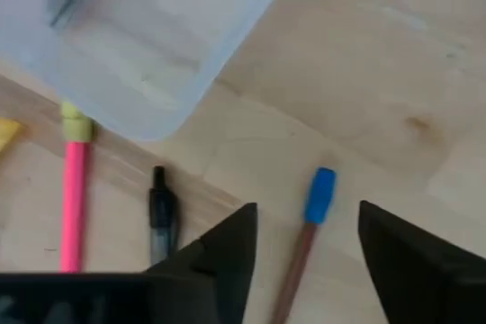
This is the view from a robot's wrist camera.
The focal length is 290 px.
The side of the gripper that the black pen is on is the left.
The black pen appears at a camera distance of 13.9 cm.
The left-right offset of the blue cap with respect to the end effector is 0.9 cm to the right.
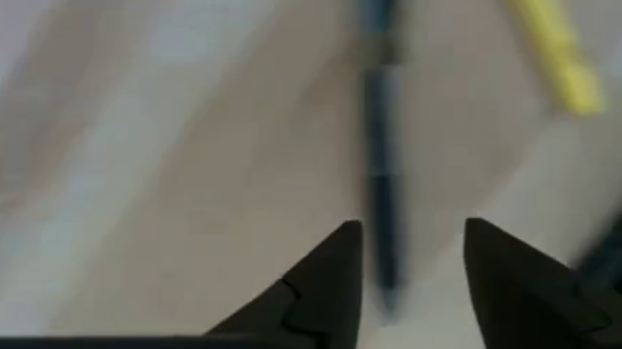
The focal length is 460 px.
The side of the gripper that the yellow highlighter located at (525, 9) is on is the right.
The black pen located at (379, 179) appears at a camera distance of 15.0 cm.
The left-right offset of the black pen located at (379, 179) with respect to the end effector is 0.7 cm to the left.
